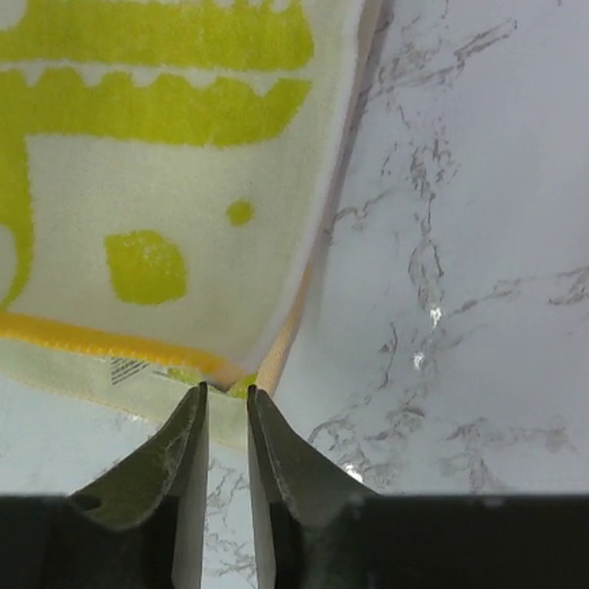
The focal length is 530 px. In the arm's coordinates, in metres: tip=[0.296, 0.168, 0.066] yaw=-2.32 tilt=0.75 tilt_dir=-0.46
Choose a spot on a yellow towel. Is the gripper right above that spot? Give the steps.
Yellow towel: pixel (53, 186)
Spot straight below the gripper: (261, 365)
Error right in the image ~ -0.083 m
Error up in the image ~ 0.066 m
Image right, in the arm's axes = (cos(yaw), sin(yaw)) = (cos(-2.32), sin(-2.32)) = (-0.681, -0.732)
Image up, in the arm's axes = (-sin(yaw), cos(yaw)) = (0.732, -0.681)
Move = error right * image right + error up * image up = -0.083 * (-0.681, -0.732) + 0.066 * (0.732, -0.681) = (0.105, 0.016) m
Target = tip + move = (0.296, 0.168) + (0.105, 0.016) = (0.401, 0.184) m
Distance to move = sqrt(0.105**2 + 0.016**2) = 0.106 m
Lined up (within 0.02 m)? 0.106 >= 0.02, so no
